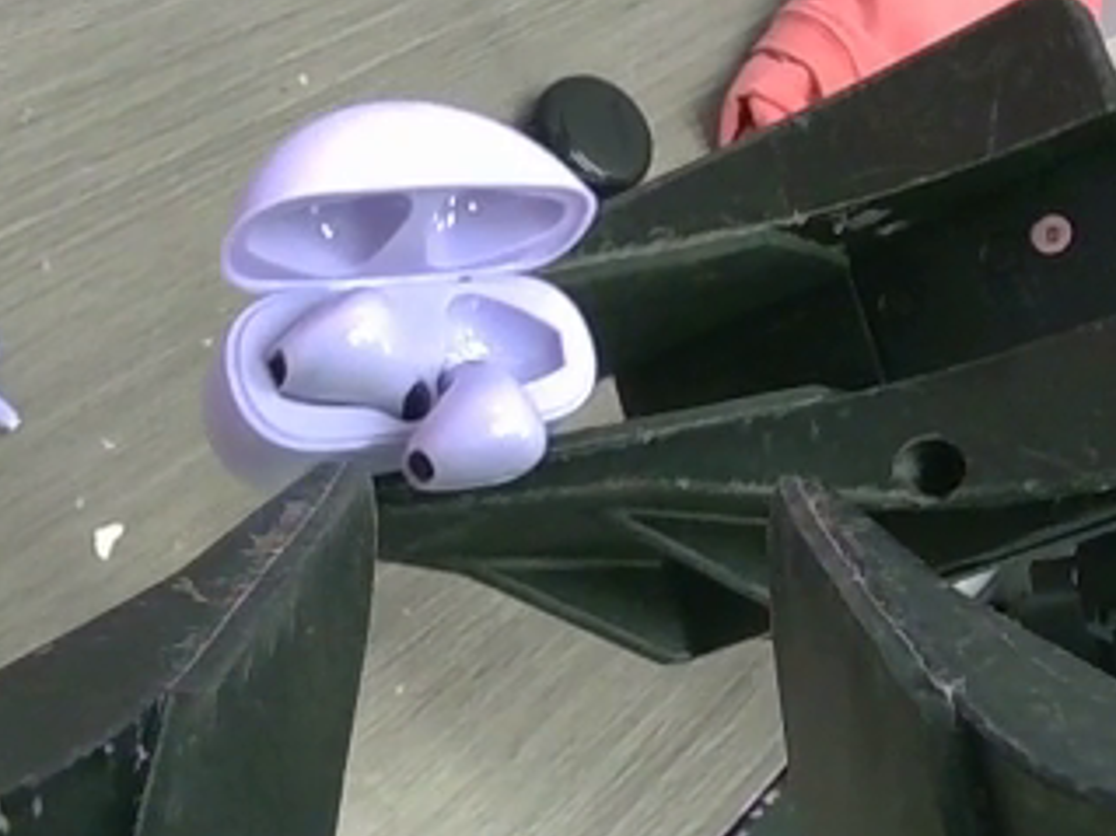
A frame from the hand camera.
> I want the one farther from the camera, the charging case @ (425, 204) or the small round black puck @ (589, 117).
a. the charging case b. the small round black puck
b
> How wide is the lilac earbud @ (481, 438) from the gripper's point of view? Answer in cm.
1.5 cm
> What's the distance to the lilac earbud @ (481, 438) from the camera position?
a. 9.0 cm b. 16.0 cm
b
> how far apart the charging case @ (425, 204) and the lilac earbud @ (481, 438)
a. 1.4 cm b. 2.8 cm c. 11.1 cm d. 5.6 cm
b
